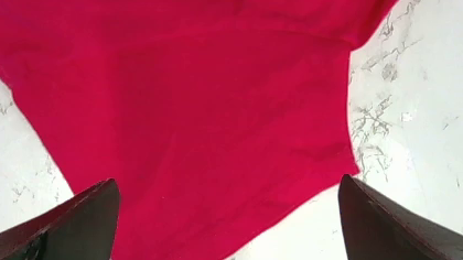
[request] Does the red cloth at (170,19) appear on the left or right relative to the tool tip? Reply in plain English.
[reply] Measured against the claw, the red cloth at (170,19) lies left.
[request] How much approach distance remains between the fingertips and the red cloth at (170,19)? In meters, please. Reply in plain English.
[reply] Projected onto the approach axis, the distance from the fingertips to the red cloth at (170,19) comes to 0.150 meters.
